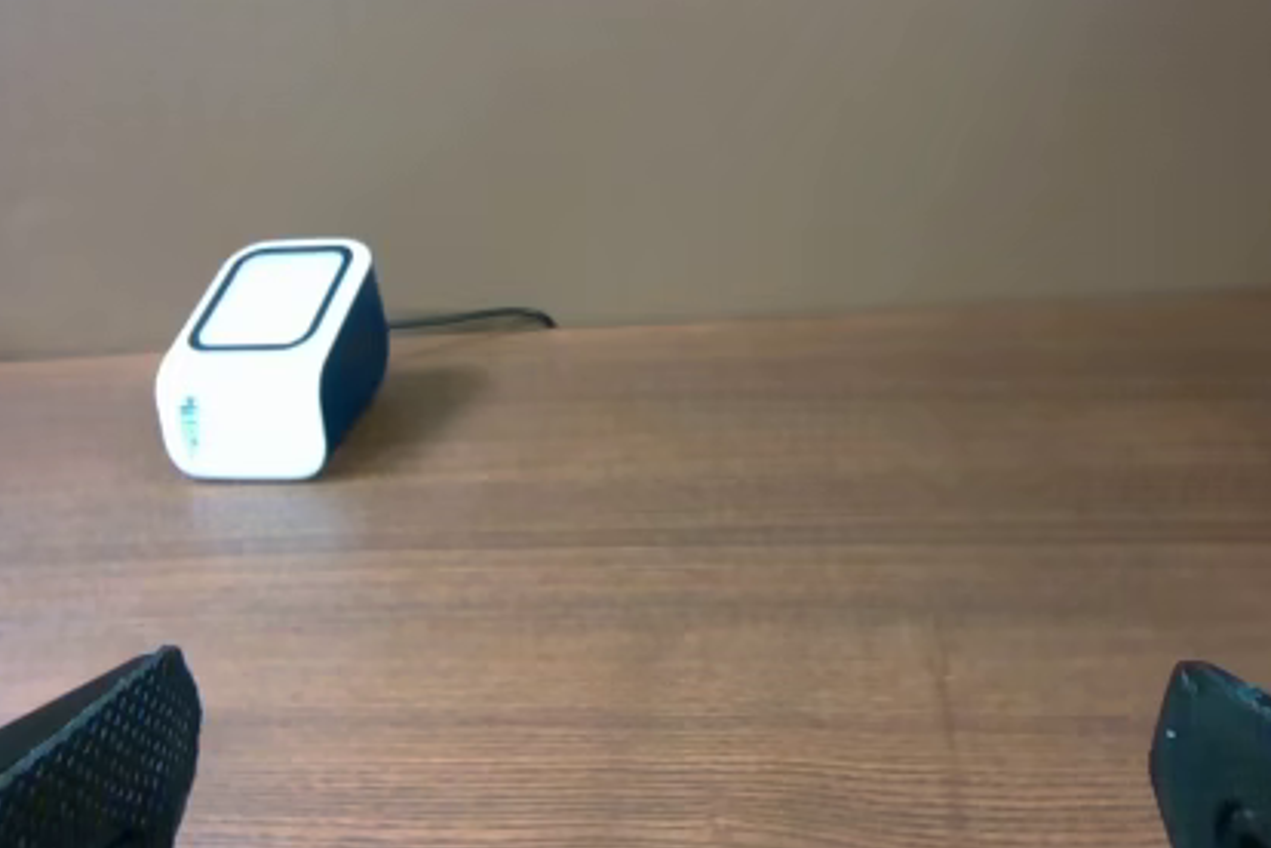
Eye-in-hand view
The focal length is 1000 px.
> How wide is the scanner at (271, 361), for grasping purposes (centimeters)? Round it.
11 cm.
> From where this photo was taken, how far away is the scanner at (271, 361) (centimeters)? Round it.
49 cm.
